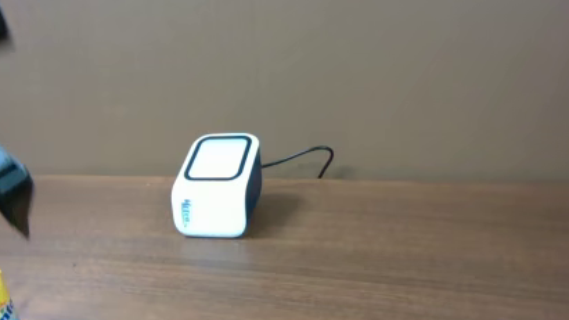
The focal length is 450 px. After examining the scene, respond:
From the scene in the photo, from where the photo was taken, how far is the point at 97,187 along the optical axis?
0.695 m

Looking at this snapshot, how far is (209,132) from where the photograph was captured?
686mm

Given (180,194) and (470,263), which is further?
(180,194)

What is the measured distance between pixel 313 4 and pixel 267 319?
0.394 metres

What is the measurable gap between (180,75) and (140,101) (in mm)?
84

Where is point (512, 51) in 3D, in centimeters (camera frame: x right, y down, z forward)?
(27.2, -12.8, 55.1)

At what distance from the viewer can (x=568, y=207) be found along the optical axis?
51.8 cm

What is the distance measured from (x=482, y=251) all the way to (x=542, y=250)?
57 mm

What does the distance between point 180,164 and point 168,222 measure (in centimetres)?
17.2

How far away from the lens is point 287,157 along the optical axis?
67.2 centimetres

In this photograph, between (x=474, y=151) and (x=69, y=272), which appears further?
(x=474, y=151)

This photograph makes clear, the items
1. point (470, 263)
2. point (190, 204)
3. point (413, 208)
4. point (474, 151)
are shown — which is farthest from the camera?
point (474, 151)

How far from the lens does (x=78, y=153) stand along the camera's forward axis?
0.757m

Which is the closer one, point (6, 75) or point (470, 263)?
point (470, 263)

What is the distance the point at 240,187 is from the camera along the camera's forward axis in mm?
500

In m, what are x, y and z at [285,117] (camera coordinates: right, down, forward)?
(0.001, -0.060, 0.648)

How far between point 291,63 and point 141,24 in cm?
22.3

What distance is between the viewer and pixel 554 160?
1.919 ft

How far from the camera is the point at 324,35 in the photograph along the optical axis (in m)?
0.594

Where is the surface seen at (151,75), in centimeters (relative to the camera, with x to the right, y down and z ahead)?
(-19.8, -12.5, 67.2)

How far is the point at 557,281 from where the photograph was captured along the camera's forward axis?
1.300 feet

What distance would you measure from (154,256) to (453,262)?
314 millimetres

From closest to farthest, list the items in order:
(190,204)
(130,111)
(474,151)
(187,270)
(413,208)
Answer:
(187,270) < (190,204) < (413,208) < (474,151) < (130,111)
